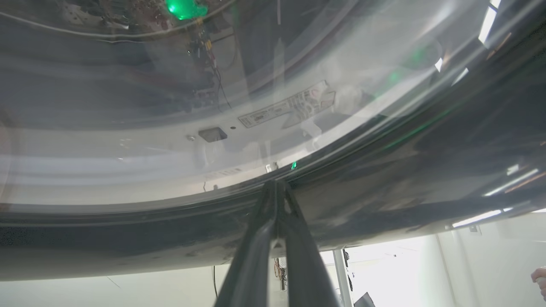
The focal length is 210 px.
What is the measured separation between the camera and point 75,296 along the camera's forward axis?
0.435m
